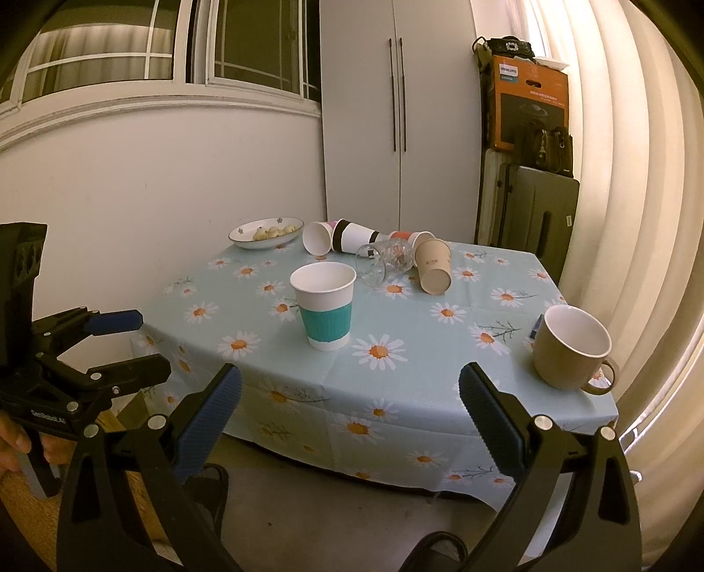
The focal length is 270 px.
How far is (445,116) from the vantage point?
1.282m

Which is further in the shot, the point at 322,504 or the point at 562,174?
the point at 562,174

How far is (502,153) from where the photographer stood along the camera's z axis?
3.615ft

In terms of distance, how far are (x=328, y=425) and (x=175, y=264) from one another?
2.537 feet

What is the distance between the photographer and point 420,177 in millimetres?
1525

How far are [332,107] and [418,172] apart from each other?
2.325ft

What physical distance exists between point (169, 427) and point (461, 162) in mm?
1731

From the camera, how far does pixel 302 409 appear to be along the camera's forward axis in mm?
311

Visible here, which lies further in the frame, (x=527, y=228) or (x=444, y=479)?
(x=527, y=228)

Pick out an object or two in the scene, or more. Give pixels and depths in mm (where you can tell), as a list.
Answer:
- tan paper cup [434, 266]: 411 mm
- orange cup [406, 236]: 507 mm
- tan mug [572, 347]
- teal sleeve [326, 323]: 303 mm
- clear glass [385, 260]
- daisy tablecloth [440, 365]: 297 mm

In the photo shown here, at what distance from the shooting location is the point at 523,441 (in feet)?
0.198

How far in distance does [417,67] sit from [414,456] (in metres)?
1.820

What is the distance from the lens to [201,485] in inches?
18.10

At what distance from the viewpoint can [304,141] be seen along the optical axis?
1.436 metres

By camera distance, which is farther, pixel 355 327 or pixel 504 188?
pixel 504 188

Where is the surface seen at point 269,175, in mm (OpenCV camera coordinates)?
(-390, -581, 1208)

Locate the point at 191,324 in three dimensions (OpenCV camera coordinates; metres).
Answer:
(-0.254, 0.050, 0.381)

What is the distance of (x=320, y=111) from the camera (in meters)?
1.503
